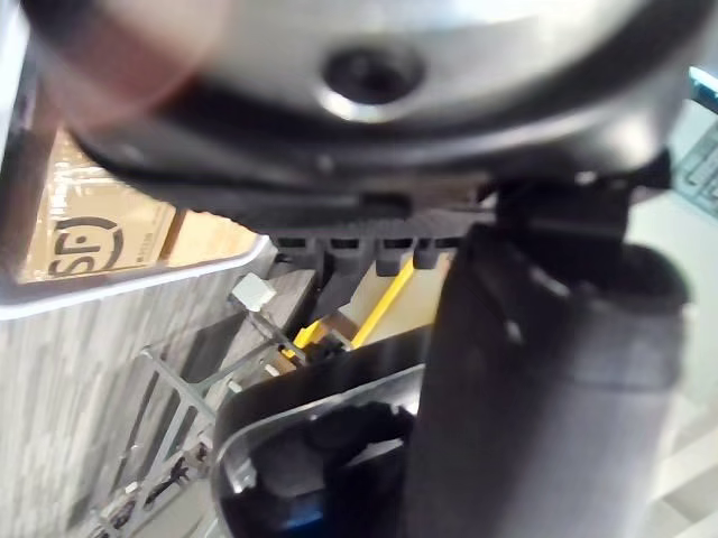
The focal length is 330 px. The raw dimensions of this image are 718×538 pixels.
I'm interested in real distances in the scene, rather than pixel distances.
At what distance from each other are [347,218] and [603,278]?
45 millimetres

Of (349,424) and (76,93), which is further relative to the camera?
(349,424)

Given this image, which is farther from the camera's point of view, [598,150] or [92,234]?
[92,234]

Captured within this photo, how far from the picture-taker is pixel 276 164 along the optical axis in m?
0.050

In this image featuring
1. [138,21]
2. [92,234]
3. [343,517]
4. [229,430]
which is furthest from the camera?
[92,234]

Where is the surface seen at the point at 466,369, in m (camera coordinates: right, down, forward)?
(0.016, 0.014, 0.057)

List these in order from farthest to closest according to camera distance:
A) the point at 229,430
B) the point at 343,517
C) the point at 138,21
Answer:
the point at 229,430
the point at 343,517
the point at 138,21

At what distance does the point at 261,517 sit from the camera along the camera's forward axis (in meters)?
0.120

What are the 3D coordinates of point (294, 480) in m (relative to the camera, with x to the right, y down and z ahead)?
(-0.029, 0.072, 0.124)

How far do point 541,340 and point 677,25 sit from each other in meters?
0.043

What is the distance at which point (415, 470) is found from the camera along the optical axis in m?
0.075

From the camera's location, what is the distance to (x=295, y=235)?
88 mm

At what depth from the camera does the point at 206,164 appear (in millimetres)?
51

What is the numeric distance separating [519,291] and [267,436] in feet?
0.459

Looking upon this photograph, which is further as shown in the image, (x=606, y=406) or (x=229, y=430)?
(x=229, y=430)

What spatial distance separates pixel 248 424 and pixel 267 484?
0.039m

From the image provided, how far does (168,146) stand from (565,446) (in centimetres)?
7.1

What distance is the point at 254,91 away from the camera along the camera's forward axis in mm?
43

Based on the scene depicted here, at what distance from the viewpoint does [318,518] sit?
0.118 metres

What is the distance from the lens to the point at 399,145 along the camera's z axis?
0.154ft

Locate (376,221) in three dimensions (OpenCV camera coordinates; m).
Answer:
(0.001, -0.015, 0.075)

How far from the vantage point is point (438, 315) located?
6.7cm

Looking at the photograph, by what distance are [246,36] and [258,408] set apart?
6.04 inches
